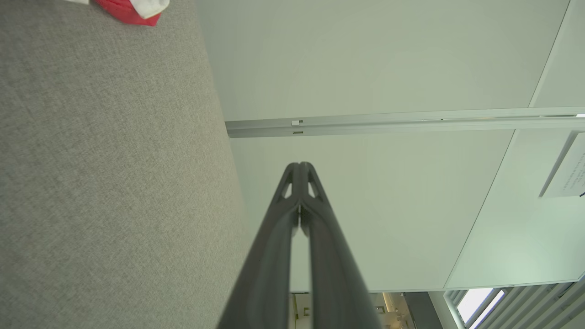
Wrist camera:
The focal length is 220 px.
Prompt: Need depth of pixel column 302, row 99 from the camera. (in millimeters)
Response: 636 mm

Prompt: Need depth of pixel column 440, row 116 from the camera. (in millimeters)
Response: 651 mm

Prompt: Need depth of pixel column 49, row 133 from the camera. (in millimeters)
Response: 117 mm

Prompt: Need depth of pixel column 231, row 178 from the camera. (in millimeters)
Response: 398 mm

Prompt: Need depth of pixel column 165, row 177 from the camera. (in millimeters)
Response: 216 mm

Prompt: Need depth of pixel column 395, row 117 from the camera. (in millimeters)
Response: 657 mm

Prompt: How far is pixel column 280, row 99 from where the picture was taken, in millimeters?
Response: 636 mm

